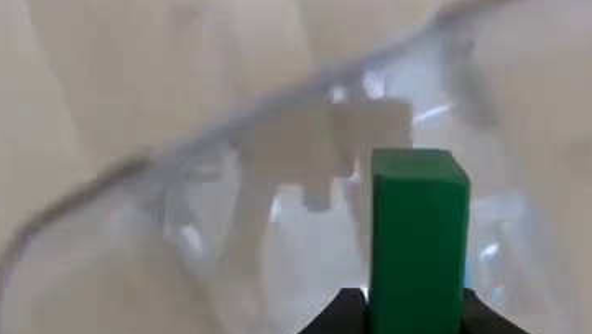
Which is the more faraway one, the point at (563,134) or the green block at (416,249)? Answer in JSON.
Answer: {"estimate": "point at (563,134)"}
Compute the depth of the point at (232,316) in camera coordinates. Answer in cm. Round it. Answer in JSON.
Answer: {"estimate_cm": 23}
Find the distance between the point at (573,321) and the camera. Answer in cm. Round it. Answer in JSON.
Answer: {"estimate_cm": 24}
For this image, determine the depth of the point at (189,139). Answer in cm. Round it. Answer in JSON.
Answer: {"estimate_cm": 22}
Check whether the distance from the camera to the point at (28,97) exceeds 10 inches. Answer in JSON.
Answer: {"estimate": false}
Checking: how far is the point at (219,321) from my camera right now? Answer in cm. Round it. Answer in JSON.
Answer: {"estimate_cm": 23}
